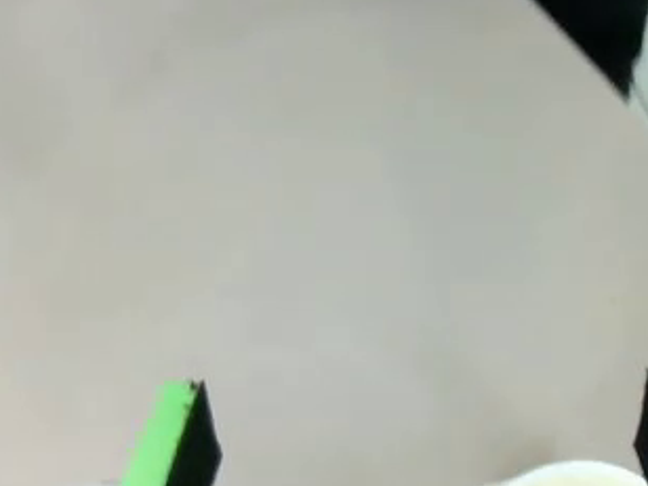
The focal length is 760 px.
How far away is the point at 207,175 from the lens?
465mm

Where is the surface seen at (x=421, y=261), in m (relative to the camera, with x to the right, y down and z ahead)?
(0.057, 0.011, 0.445)

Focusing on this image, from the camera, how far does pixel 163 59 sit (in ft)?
1.598

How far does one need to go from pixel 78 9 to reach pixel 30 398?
0.865 feet

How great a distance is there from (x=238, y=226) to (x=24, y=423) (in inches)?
7.04

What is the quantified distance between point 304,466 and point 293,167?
177 millimetres

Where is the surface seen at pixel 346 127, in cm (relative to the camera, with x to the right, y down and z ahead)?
(1.3, -7.1, 46.9)

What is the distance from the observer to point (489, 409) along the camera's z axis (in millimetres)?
421

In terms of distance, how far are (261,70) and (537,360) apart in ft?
0.812

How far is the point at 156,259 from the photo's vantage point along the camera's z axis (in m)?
0.454

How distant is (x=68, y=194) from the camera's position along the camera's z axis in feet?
1.533

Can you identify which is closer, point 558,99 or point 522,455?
point 522,455

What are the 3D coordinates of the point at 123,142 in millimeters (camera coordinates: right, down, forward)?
(-128, -63, 474)

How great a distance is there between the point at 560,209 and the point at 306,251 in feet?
0.510

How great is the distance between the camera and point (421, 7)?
0.488 metres

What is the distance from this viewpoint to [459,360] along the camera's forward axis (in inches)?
16.88

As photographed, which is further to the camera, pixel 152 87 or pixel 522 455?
pixel 152 87

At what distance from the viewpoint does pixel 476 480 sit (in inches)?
16.18

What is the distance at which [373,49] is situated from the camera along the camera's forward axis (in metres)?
0.481

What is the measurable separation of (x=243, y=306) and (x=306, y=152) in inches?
3.97
